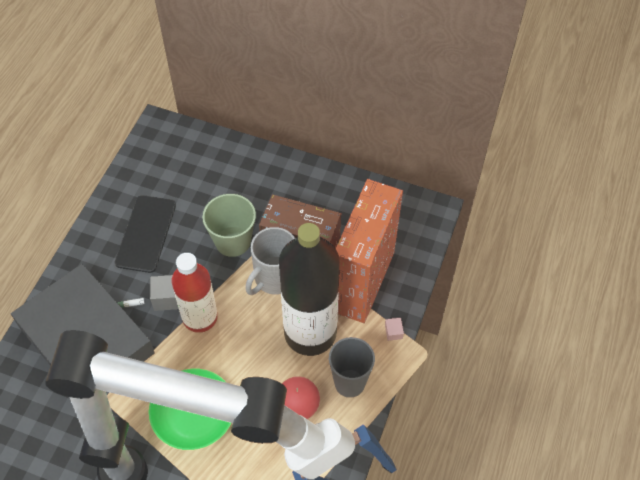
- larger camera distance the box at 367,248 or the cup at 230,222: cup
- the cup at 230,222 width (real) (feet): 0.3
